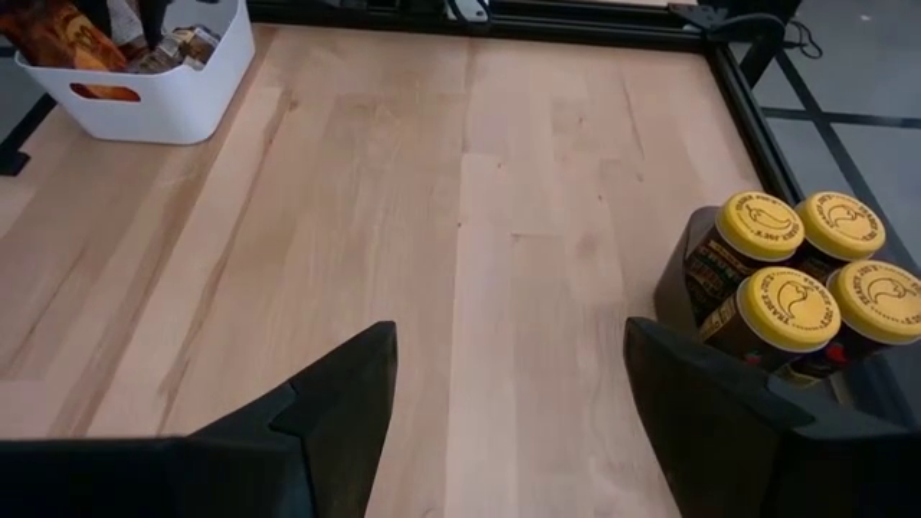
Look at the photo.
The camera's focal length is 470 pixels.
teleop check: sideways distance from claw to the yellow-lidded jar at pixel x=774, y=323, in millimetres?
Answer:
155 millimetres right.
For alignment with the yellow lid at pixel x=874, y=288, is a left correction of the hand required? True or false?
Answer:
False.
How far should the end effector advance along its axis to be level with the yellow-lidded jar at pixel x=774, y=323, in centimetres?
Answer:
Roughly 12 centimetres.
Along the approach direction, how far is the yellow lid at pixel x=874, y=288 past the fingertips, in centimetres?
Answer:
Roughly 14 centimetres.
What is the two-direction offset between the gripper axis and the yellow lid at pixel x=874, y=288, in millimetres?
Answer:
219 millimetres right / 50 millimetres down.
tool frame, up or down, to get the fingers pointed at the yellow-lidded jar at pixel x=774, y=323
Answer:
Down.
